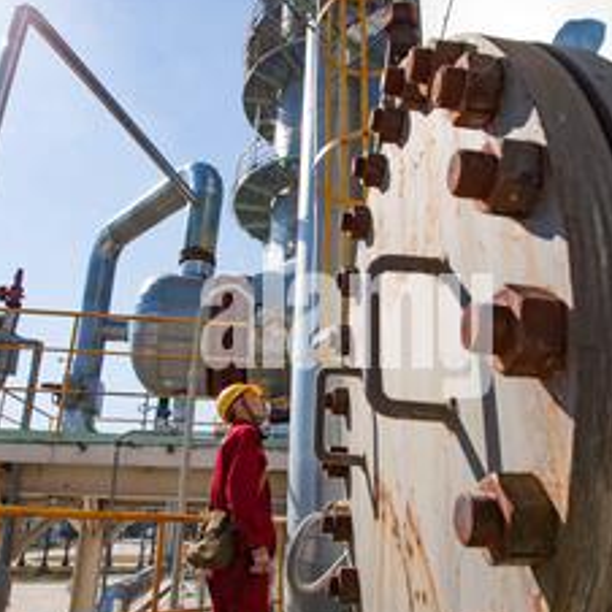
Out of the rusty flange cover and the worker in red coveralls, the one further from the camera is the worker in red coveralls.
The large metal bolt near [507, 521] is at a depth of 0.925 metres.
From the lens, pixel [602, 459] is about 0.922 metres away.
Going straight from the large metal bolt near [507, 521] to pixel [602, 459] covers 0.130 metres.
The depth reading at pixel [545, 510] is 0.933 metres.
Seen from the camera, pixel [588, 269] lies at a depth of 0.951 metres.
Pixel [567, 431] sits 0.925 metres from the camera.
